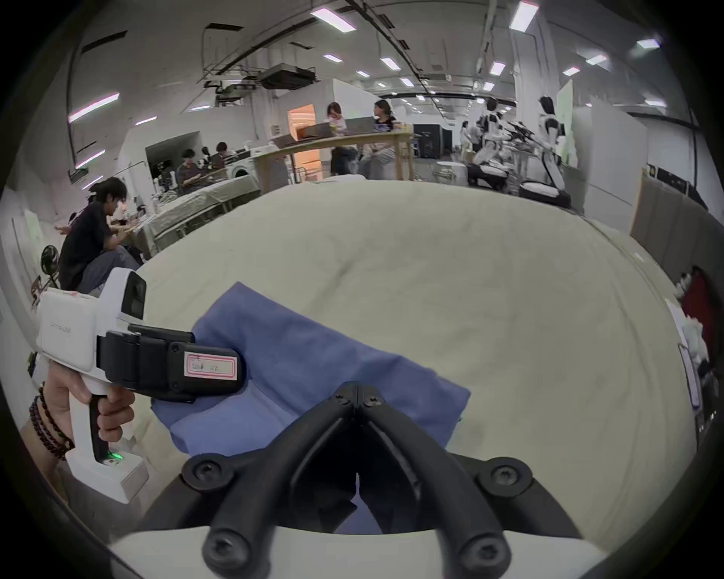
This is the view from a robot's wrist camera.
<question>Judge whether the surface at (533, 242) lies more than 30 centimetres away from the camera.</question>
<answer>Yes.</answer>
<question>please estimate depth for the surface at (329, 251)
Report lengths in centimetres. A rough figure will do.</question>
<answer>Approx. 40 centimetres.</answer>
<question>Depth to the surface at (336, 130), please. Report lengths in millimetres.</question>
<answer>Approx. 1878 millimetres.</answer>
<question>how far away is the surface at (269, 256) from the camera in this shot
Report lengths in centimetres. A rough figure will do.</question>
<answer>Approx. 41 centimetres.</answer>
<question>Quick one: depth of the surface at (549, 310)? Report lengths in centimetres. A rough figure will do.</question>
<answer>Approx. 23 centimetres.</answer>
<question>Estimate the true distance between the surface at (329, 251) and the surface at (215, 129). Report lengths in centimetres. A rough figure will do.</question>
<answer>Approx. 784 centimetres.</answer>
